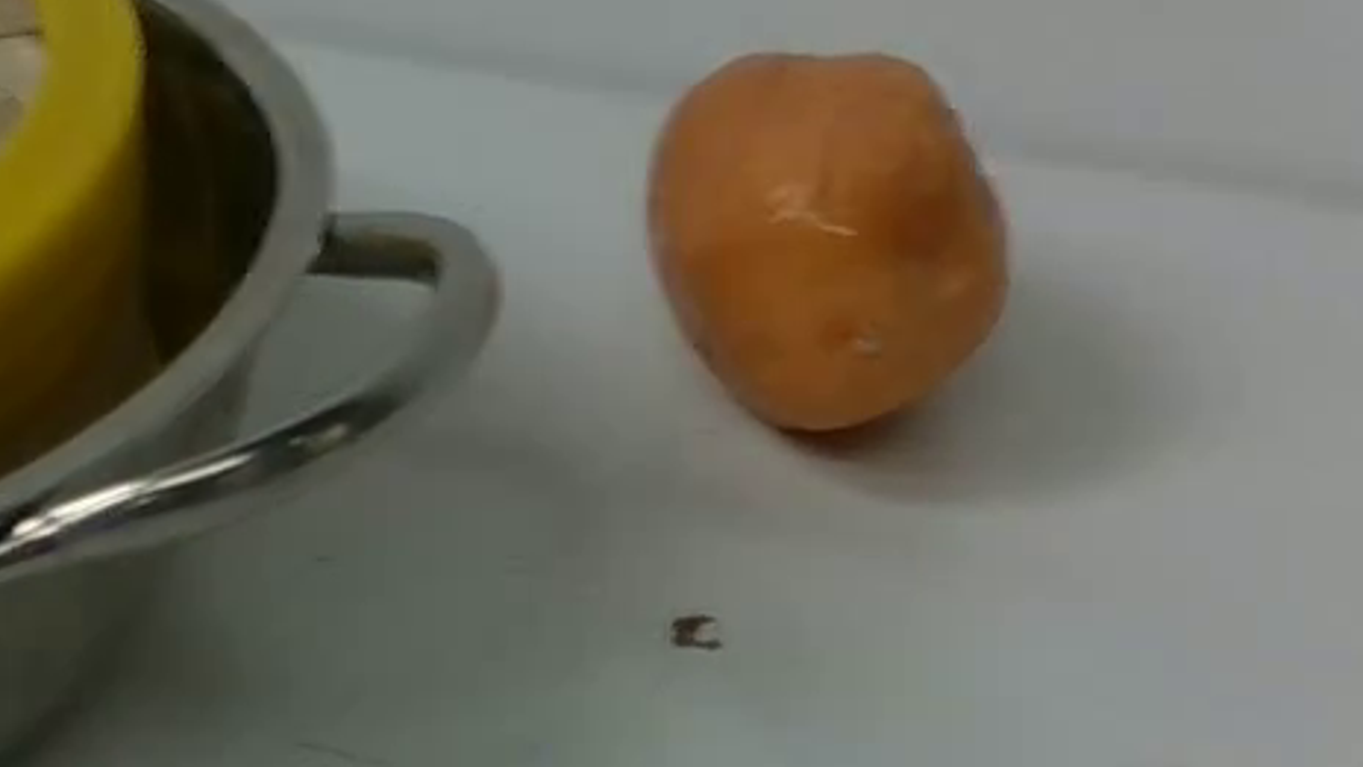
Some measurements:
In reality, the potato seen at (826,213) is 5.2 cm wide.
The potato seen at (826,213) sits 41.1 cm from the camera.
